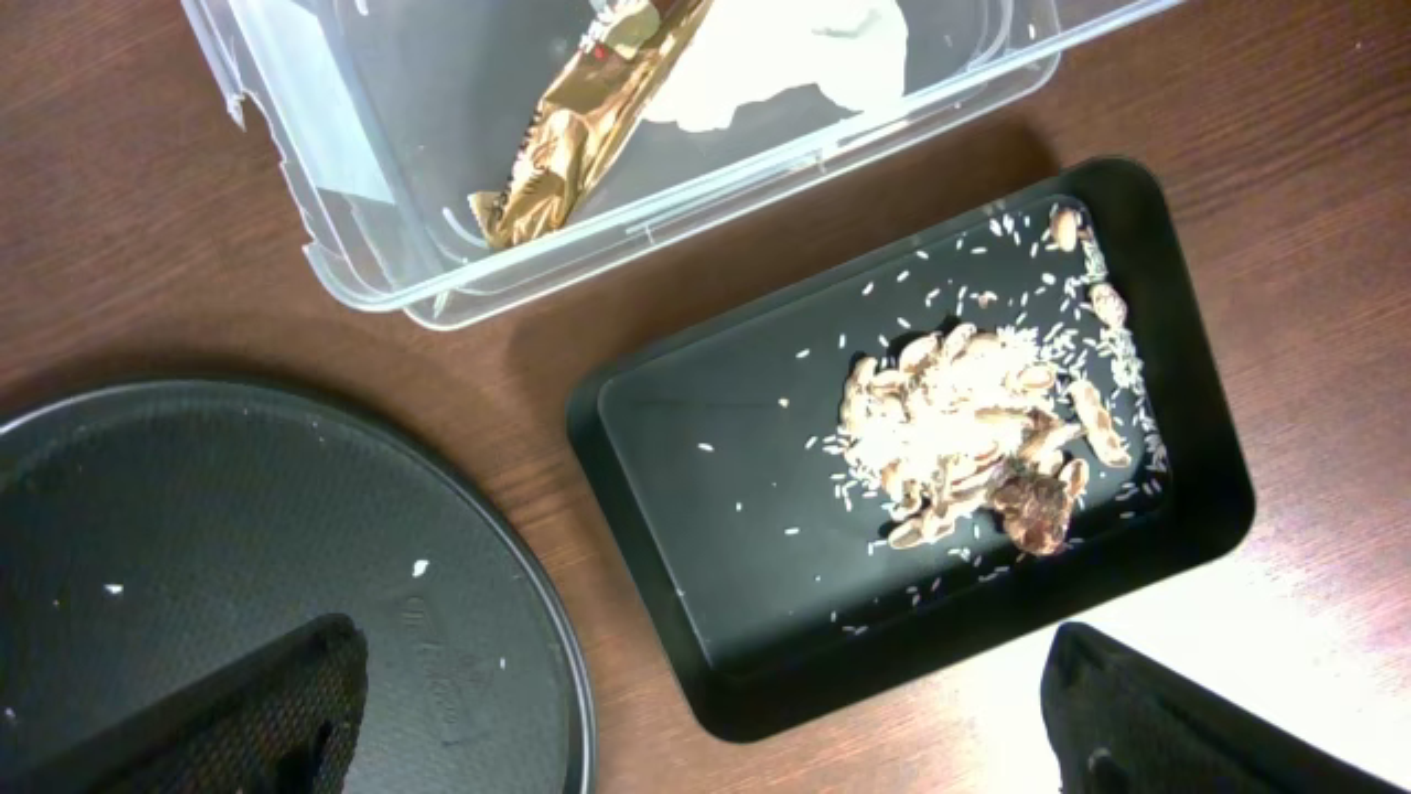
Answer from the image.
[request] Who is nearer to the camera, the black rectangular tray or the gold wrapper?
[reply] gold wrapper
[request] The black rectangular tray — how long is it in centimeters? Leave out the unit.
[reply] 27.4
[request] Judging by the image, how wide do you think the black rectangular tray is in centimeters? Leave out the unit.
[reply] 18.8
